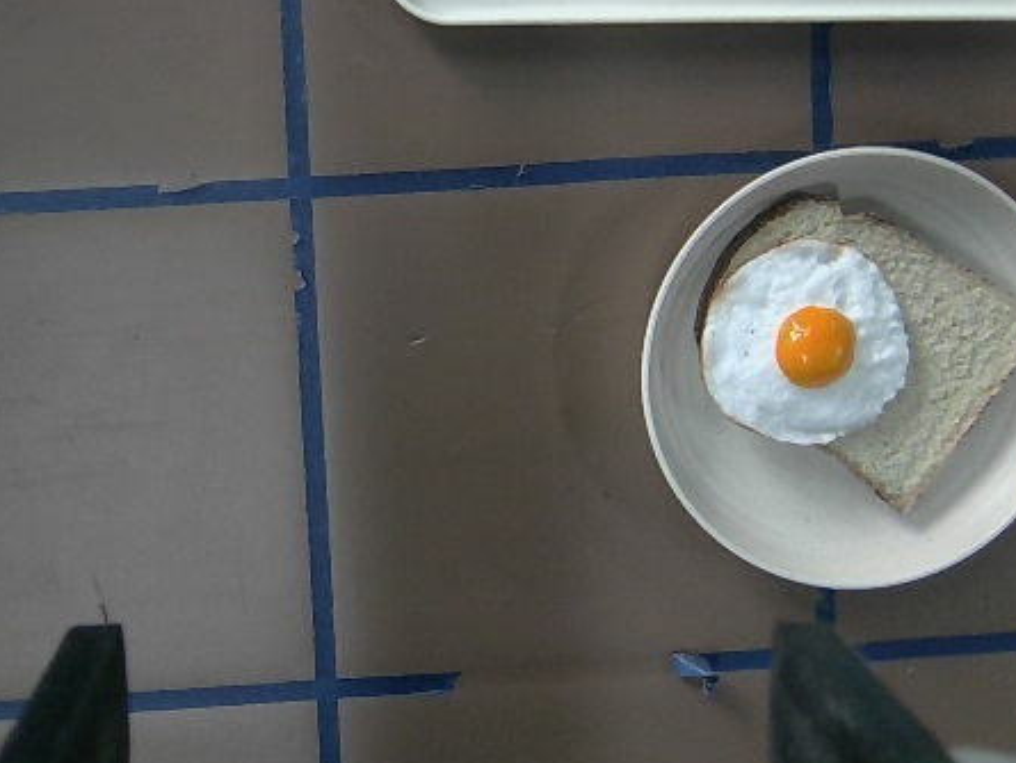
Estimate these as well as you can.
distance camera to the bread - 18.6 inches.
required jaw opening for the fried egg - 3.6 inches.
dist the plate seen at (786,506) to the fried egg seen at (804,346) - 3.4 inches.
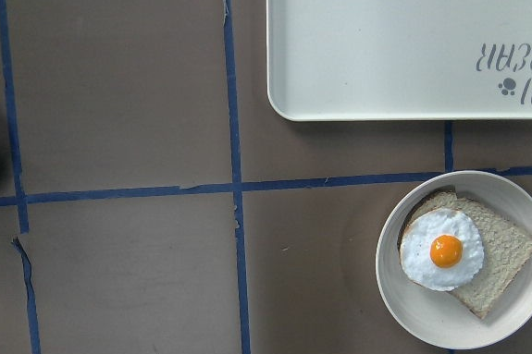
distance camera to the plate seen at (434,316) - 19.4 inches.
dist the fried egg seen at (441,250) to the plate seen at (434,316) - 3.5 inches.
